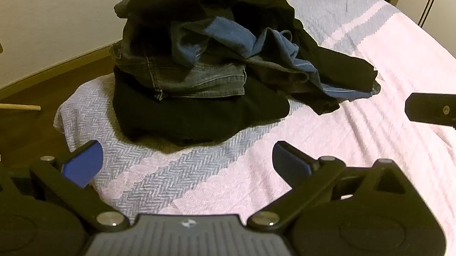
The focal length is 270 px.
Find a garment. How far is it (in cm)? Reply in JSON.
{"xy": [182, 120], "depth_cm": 47.7}
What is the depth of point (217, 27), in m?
0.42
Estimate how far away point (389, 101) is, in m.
0.62
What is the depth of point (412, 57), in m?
0.75
